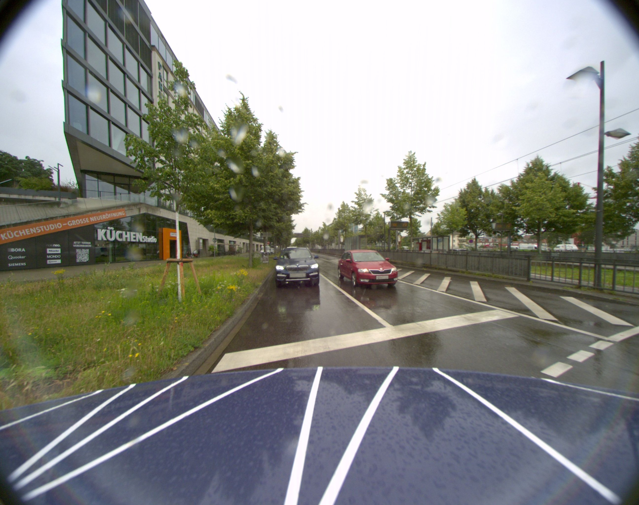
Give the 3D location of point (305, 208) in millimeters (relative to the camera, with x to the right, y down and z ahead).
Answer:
(-1664, -4990, 24044)

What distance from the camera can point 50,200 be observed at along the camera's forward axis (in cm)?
1845

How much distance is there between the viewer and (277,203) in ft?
50.2

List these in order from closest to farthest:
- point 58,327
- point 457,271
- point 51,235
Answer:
point 58,327, point 457,271, point 51,235

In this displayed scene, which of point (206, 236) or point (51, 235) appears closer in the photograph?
point (51, 235)

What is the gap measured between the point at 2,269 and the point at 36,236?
2600 millimetres

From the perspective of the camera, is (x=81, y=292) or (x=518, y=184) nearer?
(x=81, y=292)

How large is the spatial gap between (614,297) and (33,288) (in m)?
17.8

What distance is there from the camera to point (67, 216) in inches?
653

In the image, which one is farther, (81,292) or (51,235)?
(51,235)

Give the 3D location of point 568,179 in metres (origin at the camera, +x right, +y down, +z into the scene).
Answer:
(29.99, -9.08, 27.17)

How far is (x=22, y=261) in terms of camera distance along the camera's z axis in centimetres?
1390

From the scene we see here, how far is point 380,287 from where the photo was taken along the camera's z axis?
8958 mm

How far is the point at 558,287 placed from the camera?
7261 millimetres

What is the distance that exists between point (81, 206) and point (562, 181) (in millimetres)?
50648

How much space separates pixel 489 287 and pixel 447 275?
2.64 meters

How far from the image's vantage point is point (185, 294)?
533 centimetres

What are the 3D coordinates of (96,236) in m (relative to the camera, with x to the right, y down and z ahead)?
(-18.88, -1.53, 18.84)

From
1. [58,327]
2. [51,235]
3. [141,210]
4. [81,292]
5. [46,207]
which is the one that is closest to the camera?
[58,327]

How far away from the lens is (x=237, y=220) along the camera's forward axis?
12821mm

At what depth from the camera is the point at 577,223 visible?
27815 mm

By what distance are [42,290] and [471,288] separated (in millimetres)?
14275

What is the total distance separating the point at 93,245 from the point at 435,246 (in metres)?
38.6
